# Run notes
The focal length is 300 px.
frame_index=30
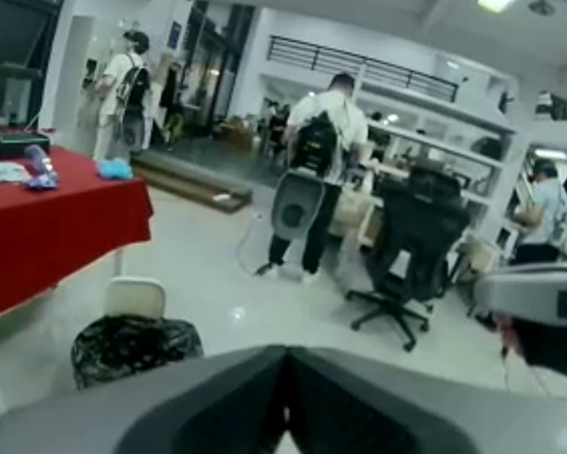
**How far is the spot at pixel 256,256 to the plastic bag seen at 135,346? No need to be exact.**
Best guess: 1.8 m.

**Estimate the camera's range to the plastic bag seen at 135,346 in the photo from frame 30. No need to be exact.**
Somewhere near 0.8 m.

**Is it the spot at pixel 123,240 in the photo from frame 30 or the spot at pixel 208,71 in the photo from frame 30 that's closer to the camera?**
It's the spot at pixel 123,240 in the photo from frame 30.

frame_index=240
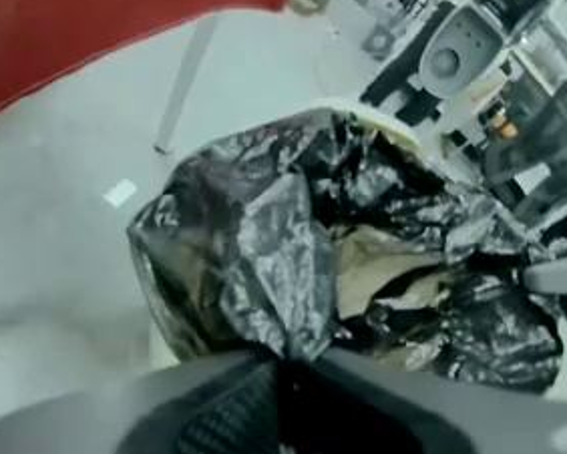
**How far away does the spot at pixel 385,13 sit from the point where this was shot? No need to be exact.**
Depth: 3.5 m.

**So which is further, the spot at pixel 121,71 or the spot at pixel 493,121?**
The farther one is the spot at pixel 493,121.

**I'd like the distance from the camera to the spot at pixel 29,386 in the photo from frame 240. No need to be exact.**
It's roughly 0.5 m from the lens.

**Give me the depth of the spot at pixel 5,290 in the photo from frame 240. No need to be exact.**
It's about 0.5 m away.

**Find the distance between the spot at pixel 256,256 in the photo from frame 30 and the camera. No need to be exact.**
It's roughly 2.7 m from the lens.

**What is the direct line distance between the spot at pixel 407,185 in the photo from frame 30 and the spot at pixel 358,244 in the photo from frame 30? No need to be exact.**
About 0.9 m.

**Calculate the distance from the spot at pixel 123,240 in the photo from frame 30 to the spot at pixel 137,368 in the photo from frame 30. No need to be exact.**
That's roughly 0.5 m.

